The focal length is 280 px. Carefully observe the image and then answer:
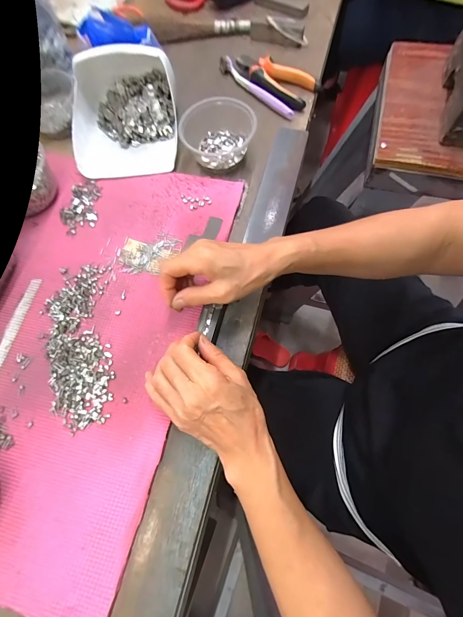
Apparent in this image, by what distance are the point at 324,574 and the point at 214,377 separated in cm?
18.5

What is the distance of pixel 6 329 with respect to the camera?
36.2 centimetres

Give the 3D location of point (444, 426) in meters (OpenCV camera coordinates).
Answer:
(0.180, 0.099, 0.240)

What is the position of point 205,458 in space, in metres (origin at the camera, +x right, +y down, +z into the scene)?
(-0.028, 0.163, 0.309)

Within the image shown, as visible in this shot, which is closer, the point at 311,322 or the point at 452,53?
the point at 452,53

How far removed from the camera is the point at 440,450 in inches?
9.30

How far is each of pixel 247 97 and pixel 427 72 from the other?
0.344 meters

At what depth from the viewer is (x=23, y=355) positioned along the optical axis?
34.8cm

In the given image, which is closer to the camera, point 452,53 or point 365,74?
point 452,53

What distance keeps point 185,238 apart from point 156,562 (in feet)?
1.180

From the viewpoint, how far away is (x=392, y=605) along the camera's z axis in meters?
0.639

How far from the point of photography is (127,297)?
36.3 cm

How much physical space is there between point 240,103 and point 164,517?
521 millimetres

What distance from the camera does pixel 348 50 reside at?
881mm

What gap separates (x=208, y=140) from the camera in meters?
0.440

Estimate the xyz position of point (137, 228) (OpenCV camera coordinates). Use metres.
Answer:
(-0.131, -0.112, 0.399)

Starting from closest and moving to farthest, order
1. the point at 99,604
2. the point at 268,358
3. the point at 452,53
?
the point at 99,604 < the point at 452,53 < the point at 268,358

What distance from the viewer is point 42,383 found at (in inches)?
13.18

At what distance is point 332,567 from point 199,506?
131 millimetres

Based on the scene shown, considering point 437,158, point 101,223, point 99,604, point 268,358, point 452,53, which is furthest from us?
point 268,358

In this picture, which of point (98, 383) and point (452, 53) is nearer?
point (98, 383)

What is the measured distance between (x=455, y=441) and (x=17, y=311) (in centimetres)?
48.7

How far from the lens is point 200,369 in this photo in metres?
0.257
